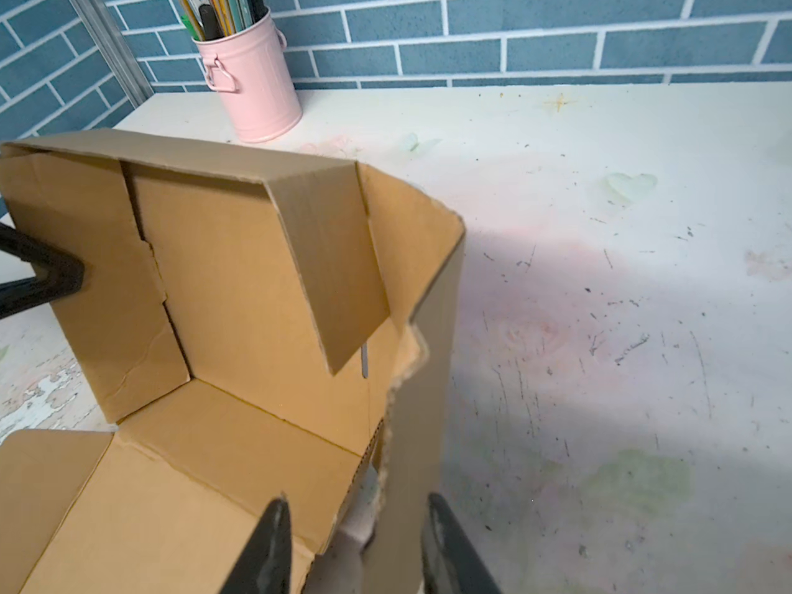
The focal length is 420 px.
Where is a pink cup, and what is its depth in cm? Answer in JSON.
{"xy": [242, 59], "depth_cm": 46.7}
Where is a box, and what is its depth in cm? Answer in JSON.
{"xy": [258, 320], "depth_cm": 21.7}
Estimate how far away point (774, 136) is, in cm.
33.4
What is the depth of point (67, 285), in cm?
21.1
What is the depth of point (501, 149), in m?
0.406
